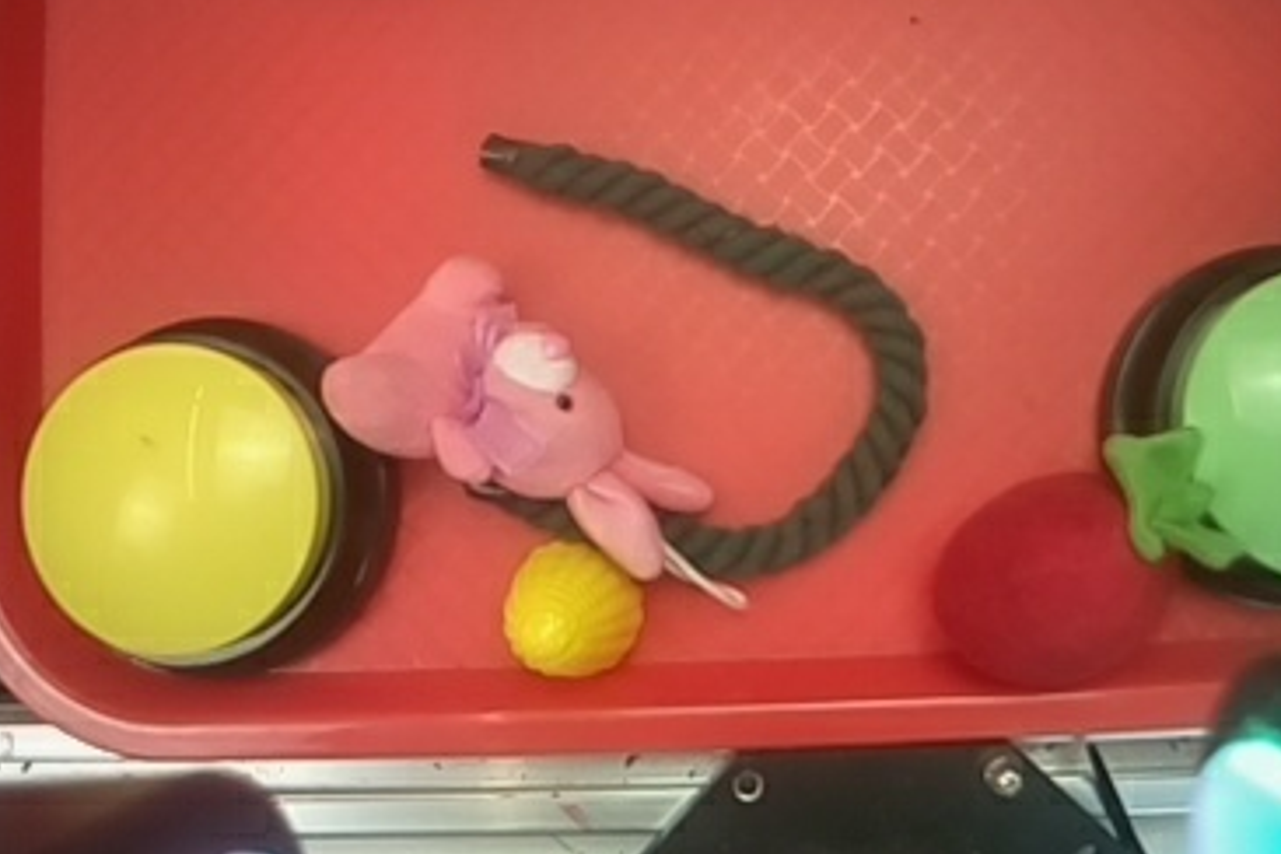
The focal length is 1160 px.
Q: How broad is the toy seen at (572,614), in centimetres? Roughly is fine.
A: 3 centimetres
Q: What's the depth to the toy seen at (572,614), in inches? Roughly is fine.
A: 10 inches
